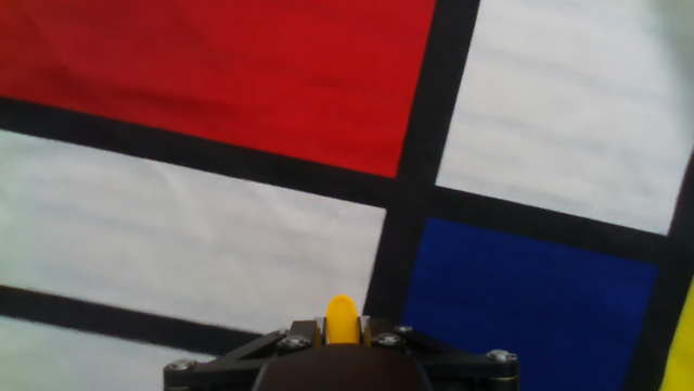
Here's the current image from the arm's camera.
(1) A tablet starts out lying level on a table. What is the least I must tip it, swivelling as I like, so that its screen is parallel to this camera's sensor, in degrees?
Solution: 7
